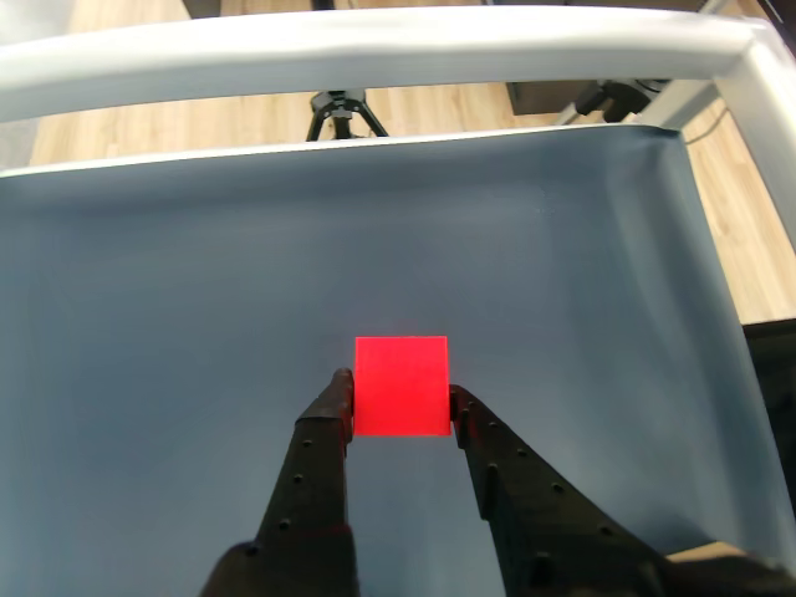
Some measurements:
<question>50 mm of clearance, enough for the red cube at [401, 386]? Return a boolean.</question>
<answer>true</answer>
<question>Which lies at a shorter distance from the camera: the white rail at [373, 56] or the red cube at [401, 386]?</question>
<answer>The red cube is closer.</answer>
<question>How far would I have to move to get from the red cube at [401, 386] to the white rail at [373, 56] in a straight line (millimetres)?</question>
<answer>Around 187 mm, point to point.</answer>
